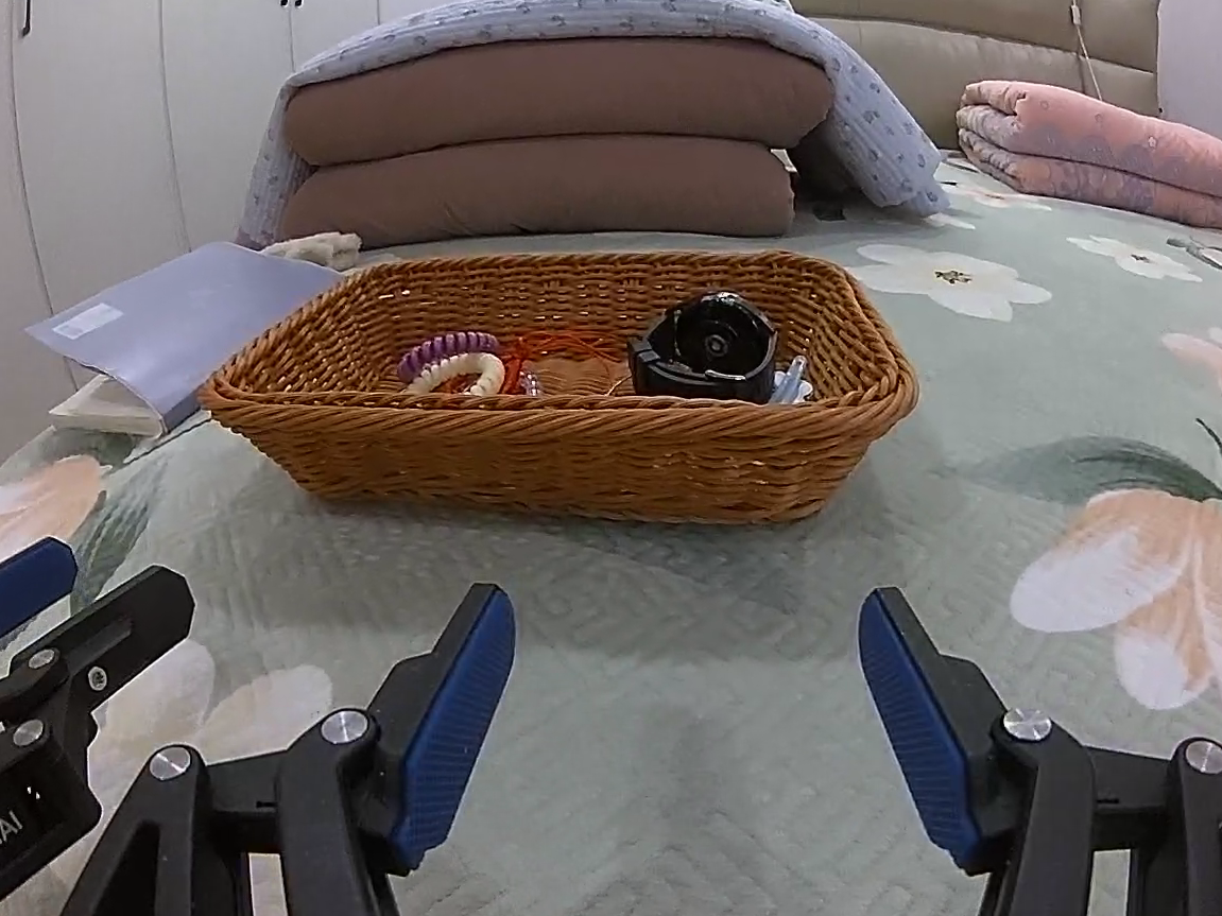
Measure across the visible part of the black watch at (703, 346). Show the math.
Physical size ≈ 6.5 cm
Edges: (627, 344), (776, 348)
Size in pixels = √((776 − 627)² + (348 − 344)²) = 149 px
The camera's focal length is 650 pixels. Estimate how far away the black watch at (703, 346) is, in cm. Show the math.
Distance from the camera = focal length × physical size ÷ size in pixels = 650 × 6.5 ÷ 149 = 28.4 cm
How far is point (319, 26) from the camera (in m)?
1.363
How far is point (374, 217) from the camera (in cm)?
65.2
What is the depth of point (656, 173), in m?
0.638
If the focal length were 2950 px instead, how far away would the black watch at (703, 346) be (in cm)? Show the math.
Distance from the camera = focal length × physical size ÷ size in pixels = 2950 × 6.5 ÷ 149 = 128.7 cm
